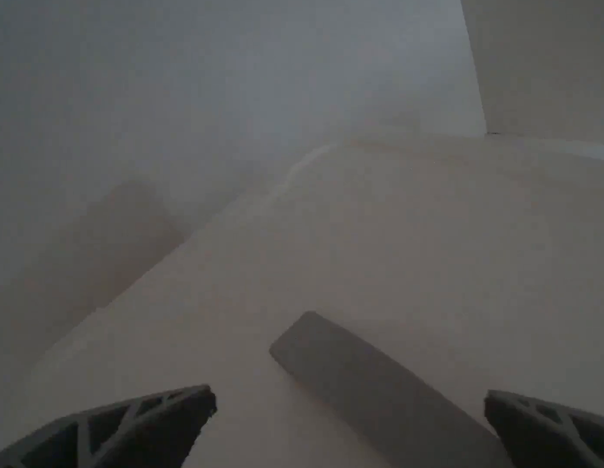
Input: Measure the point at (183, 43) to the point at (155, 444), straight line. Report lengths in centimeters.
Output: 34.0 centimeters
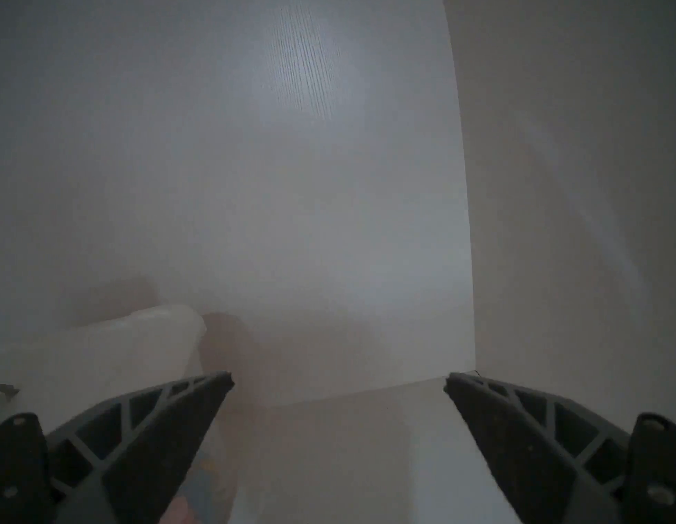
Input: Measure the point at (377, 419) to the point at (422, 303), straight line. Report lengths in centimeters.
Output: 18.8 centimeters
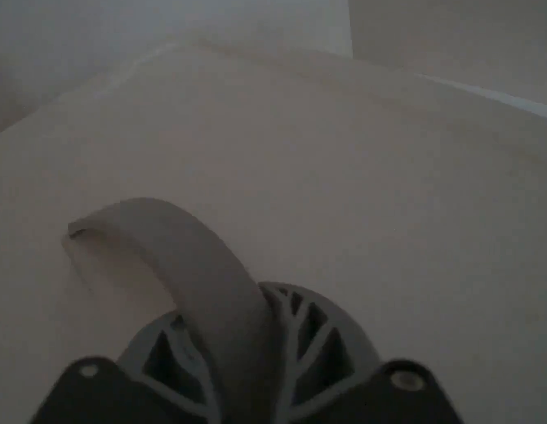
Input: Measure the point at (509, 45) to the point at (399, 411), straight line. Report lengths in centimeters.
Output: 56.5 centimeters
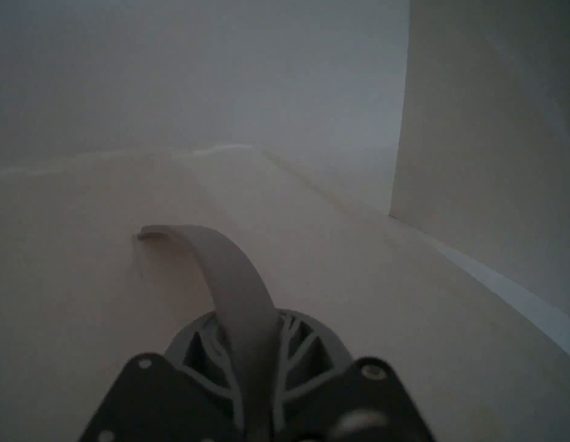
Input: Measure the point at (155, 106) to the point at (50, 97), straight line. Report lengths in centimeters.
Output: 11.0 centimeters
